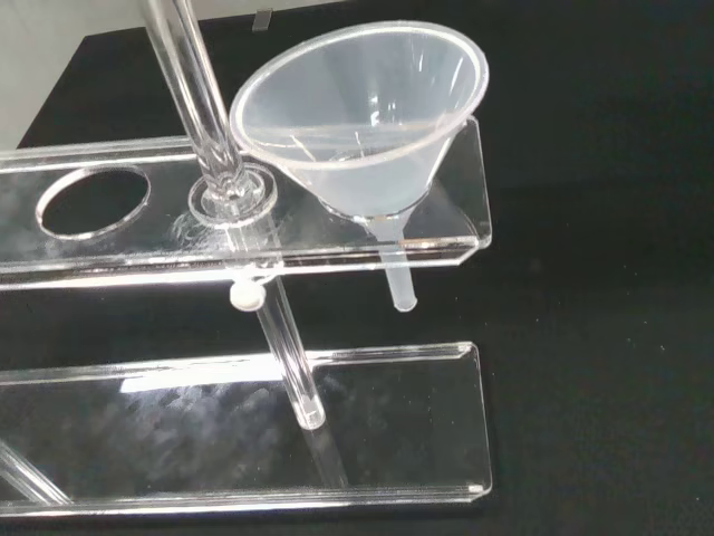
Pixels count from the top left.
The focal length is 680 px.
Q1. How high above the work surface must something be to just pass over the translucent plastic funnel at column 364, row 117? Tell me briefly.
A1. It reaches 8.8 inches.

